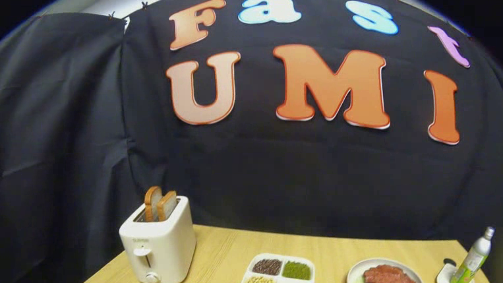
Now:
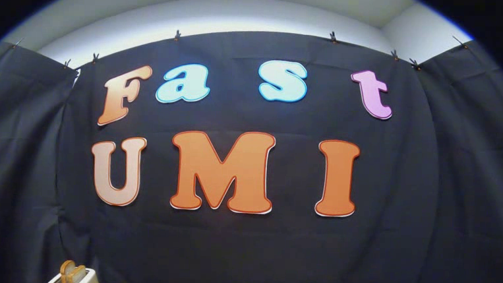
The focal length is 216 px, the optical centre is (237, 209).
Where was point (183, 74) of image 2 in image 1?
[264, 2]
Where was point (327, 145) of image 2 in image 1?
[431, 75]
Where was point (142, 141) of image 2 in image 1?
[235, 55]
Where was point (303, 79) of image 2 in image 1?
[390, 19]
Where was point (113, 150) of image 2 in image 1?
[195, 68]
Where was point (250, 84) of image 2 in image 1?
[342, 14]
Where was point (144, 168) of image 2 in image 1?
[238, 81]
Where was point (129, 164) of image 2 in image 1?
[220, 78]
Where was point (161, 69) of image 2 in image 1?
[235, 0]
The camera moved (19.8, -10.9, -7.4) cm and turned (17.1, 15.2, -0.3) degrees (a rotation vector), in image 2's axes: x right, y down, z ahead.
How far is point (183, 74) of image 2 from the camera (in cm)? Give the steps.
Same point in image 1: (264, 2)
Lens distortion: too large to triangulate
Estimated depth: about 72.7 cm
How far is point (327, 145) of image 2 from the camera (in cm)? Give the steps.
Same point in image 1: (431, 75)
Lens distortion: too large to triangulate
Estimated depth: about 69.4 cm
